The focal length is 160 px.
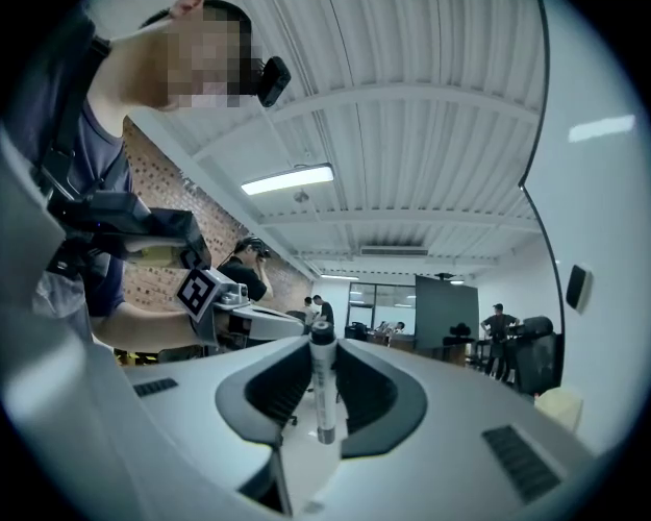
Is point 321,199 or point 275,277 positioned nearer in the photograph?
point 321,199

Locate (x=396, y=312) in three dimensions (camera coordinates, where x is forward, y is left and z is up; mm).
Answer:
(4205, -2036, -1492)

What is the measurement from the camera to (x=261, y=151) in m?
1.677

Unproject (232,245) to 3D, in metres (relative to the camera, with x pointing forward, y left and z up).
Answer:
(2.467, 1.594, 0.254)

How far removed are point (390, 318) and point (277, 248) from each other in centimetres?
363.8

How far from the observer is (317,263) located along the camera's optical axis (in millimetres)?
4722

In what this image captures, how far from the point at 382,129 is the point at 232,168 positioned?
2083 mm

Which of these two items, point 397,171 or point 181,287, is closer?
point 181,287

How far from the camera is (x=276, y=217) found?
301.9 cm

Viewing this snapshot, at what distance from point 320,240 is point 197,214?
2.602 metres

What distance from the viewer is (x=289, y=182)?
64.42 inches

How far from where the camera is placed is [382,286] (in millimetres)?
4467

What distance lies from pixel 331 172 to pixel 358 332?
2.502 metres

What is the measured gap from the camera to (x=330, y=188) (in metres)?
2.203

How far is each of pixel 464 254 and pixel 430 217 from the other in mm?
2230

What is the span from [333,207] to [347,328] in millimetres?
2292

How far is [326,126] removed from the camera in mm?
1353

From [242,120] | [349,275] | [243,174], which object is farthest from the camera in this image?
[349,275]

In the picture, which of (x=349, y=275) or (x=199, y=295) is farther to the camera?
(x=349, y=275)

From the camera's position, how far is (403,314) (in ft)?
13.600

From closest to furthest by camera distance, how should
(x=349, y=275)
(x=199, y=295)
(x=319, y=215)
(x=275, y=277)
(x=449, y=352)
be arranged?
(x=199, y=295) < (x=449, y=352) < (x=319, y=215) < (x=275, y=277) < (x=349, y=275)

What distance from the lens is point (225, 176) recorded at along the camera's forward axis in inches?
81.35

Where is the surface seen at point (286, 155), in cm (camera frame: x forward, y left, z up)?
(153.0, 43.0, 116.9)
